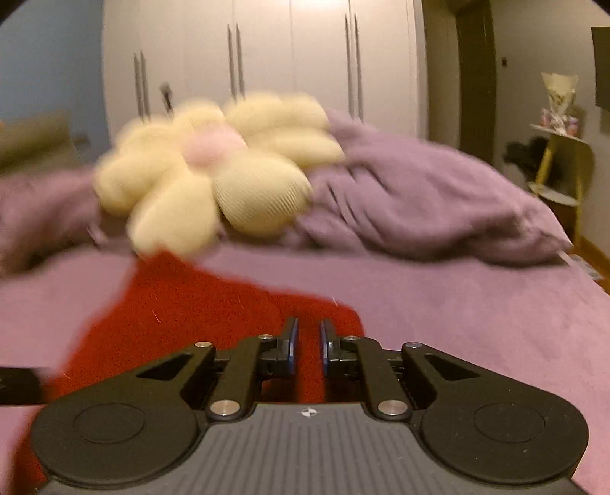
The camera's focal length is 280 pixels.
distance from camera to the spot at pixel (151,37)? 1.39 metres
depth of the spot at pixel (210,151) 0.52 metres
depth of the spot at pixel (439,220) 0.34 metres
Pick the nearer of the spot at pixel (130,78) and the spot at pixel (497,294). The spot at pixel (497,294)
